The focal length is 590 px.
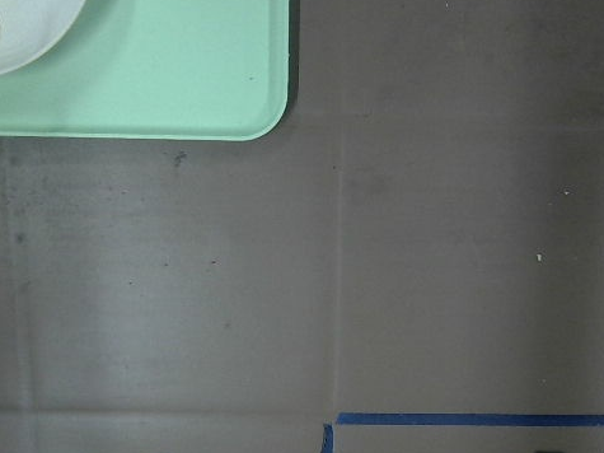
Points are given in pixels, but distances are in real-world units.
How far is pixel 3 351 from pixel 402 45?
39.0cm

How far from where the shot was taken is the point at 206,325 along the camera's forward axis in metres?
0.465

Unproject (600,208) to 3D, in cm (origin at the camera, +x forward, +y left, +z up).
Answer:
(45.0, -22.8, 1.4)

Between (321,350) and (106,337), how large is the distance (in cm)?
17.1

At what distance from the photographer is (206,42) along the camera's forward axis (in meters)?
0.434

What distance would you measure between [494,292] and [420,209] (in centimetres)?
8.8

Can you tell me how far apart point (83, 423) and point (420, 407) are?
0.275 meters

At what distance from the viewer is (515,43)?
17.12 inches

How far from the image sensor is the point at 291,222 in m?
0.453

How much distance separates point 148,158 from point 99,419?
21.6cm

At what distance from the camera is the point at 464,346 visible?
466 mm

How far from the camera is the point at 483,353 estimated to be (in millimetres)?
467

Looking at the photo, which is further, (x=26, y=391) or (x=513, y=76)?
(x=26, y=391)

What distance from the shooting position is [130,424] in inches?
18.76

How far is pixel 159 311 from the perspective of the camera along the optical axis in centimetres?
46.3

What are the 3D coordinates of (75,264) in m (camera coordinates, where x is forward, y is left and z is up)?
(0.459, 0.175, -0.029)

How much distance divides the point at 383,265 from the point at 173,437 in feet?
0.727

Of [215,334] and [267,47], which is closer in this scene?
[267,47]

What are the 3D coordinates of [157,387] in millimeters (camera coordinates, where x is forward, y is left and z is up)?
(472, 117, -130)

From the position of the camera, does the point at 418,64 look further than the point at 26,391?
No

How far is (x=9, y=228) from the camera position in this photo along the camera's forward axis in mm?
456
